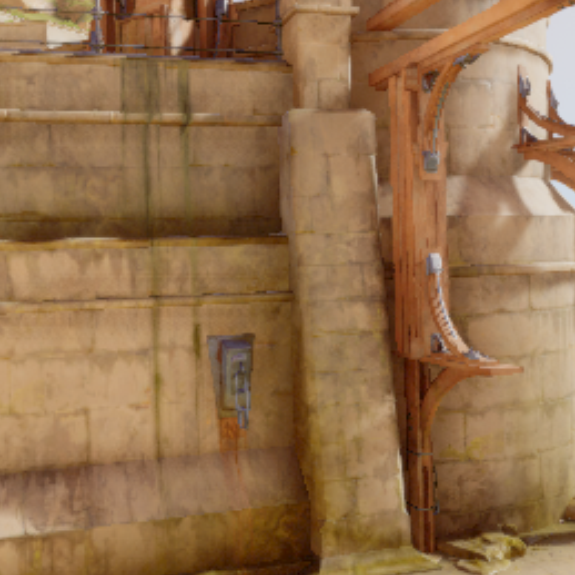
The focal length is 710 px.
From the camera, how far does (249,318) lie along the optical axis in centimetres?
842

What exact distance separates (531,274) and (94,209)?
5.46m

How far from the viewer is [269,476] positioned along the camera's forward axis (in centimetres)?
833

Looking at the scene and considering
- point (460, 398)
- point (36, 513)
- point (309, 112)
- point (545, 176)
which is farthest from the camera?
point (545, 176)

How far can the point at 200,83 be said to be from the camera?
328 inches

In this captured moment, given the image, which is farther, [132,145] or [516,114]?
[516,114]

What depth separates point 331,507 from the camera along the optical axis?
816 centimetres

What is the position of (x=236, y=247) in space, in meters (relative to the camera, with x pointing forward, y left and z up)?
(8.34, 0.64, 0.48)

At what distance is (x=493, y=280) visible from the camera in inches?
365

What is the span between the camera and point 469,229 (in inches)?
360

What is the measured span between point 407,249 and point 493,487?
320 centimetres

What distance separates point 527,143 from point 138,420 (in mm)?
6273

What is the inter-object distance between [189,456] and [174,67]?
4536mm

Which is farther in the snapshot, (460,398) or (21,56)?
(460,398)

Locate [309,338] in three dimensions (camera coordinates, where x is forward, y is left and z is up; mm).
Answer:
(8279, -199, -574)

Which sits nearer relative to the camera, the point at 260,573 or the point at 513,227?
the point at 260,573

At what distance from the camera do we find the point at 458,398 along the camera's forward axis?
30.0 ft

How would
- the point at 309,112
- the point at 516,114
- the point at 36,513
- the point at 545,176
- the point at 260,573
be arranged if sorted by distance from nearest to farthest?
the point at 36,513
the point at 260,573
the point at 309,112
the point at 516,114
the point at 545,176

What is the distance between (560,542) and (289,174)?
18.1 ft

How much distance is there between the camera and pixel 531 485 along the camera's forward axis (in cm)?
960

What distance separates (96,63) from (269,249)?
2.95 meters

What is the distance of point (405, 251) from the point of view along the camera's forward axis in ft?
28.4

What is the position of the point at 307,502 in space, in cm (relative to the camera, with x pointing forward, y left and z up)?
(829, -17, -245)
